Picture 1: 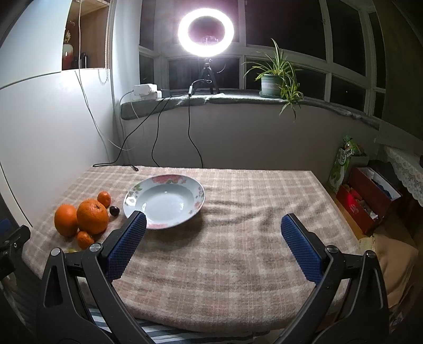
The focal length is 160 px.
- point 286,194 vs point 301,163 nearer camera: point 286,194
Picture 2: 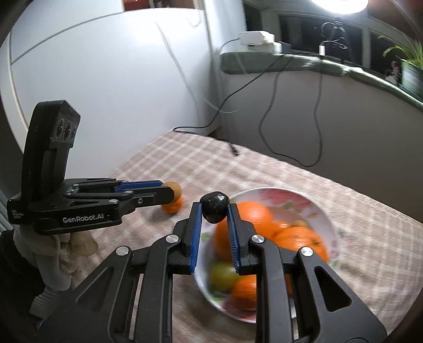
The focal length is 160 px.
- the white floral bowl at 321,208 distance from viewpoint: 18 cm
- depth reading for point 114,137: 37 cm
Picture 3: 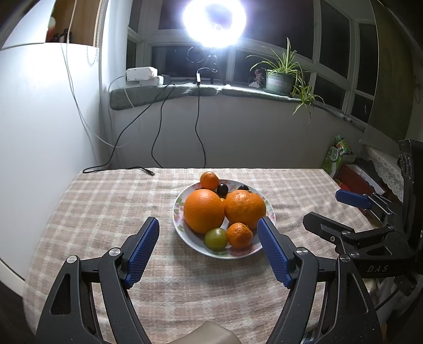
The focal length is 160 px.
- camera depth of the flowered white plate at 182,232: 23 cm
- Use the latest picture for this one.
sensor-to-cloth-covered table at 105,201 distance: 30 cm
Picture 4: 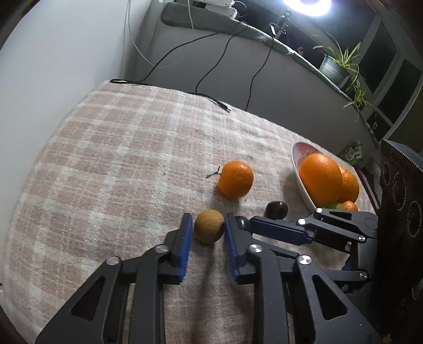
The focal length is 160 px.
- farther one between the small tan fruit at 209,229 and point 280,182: point 280,182
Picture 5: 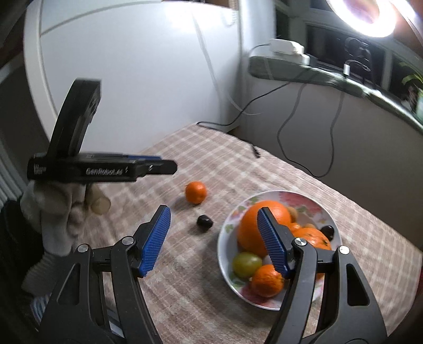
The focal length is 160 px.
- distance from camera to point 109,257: 6 cm
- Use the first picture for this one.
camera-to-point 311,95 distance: 126 cm
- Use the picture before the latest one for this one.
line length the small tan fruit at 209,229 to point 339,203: 18 cm
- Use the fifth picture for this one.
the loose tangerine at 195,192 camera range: 26 cm
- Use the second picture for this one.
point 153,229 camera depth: 23 cm
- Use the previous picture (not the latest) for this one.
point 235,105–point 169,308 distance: 61 cm
